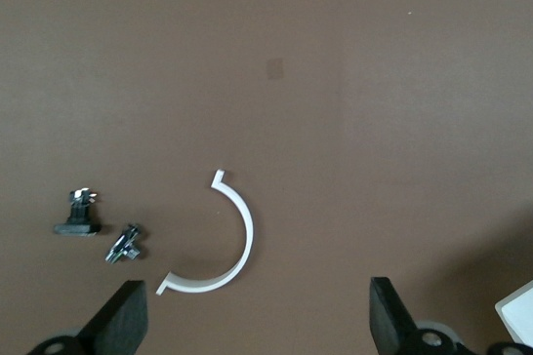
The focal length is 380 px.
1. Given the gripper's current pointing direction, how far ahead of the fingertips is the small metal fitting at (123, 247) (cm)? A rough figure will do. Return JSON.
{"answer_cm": 35}
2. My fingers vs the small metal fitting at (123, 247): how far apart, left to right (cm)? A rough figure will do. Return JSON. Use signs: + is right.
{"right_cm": -22}
